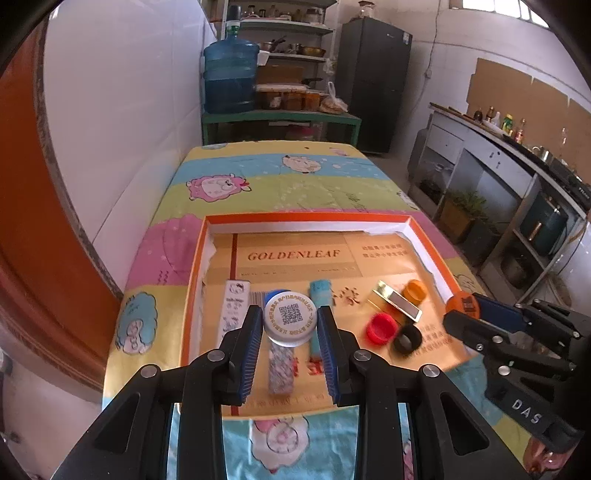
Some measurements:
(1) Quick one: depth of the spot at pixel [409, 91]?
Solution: 169.6 cm
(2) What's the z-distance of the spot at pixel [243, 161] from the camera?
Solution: 48.5 cm
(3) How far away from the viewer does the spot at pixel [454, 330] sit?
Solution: 12.0 cm
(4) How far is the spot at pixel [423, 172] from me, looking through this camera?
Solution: 141.4 cm
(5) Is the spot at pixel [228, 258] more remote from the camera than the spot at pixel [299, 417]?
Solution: yes
